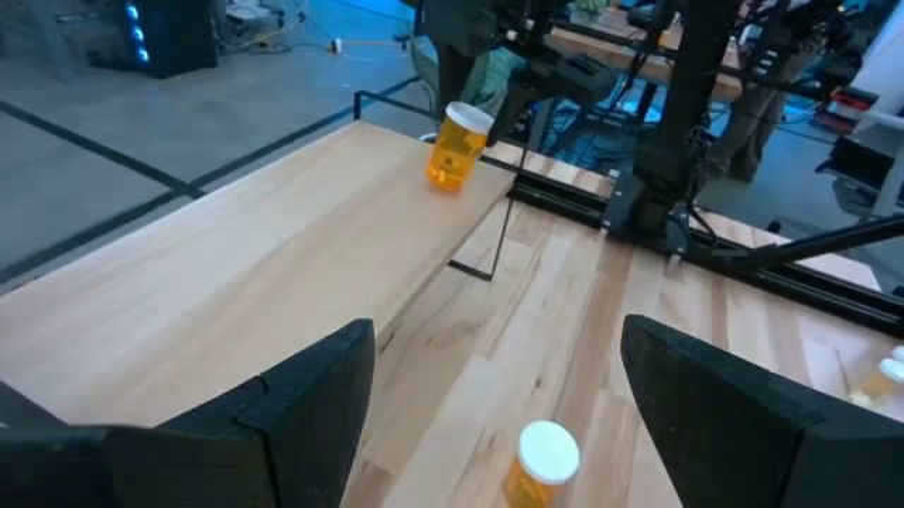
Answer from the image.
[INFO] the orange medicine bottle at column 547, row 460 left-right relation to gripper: right
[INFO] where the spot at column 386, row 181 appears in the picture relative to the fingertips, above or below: above
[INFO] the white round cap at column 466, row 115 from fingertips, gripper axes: left by 0.003 metres, then up by 0.038 metres, then forward by 0.303 metres
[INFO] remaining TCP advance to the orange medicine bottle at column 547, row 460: 0.156 metres
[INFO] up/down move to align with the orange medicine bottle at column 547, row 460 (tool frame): down by 0.188 metres
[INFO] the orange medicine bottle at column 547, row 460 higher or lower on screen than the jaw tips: lower
